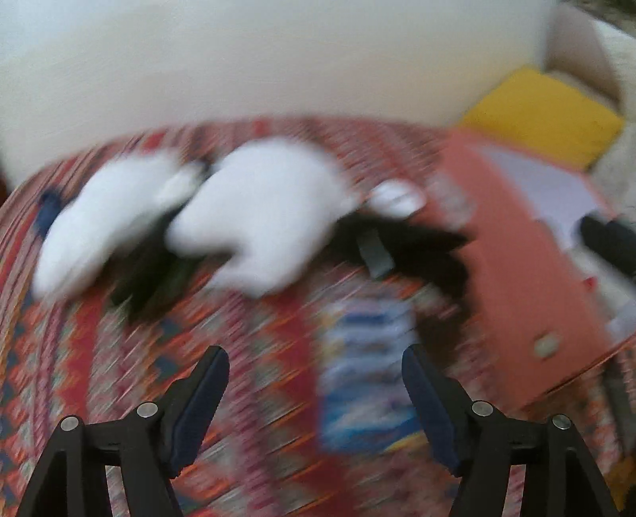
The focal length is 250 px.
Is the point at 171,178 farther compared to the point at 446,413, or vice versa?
the point at 171,178

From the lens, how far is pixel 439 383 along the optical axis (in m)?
0.073

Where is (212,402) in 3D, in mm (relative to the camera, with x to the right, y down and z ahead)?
(-40, 51, 79)

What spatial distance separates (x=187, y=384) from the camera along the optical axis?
0.073 m

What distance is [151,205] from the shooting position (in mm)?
223

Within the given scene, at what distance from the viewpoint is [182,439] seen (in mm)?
52

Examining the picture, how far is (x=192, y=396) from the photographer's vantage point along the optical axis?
0.068m

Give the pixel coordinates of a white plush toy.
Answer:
(254,214)

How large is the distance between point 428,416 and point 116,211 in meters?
0.320

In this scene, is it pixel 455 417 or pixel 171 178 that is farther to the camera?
pixel 171 178

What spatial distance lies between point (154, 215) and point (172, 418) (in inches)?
9.33

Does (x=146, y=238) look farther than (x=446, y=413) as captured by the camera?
Yes

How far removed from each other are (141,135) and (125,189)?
0.262 meters

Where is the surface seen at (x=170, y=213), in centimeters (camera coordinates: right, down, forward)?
(-15.6, -5.8, 22.8)

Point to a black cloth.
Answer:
(409, 246)

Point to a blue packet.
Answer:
[365,378]

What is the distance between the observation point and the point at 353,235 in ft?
0.829

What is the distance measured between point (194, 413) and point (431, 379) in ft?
0.273

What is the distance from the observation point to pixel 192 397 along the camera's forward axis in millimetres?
68

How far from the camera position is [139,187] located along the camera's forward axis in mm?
224
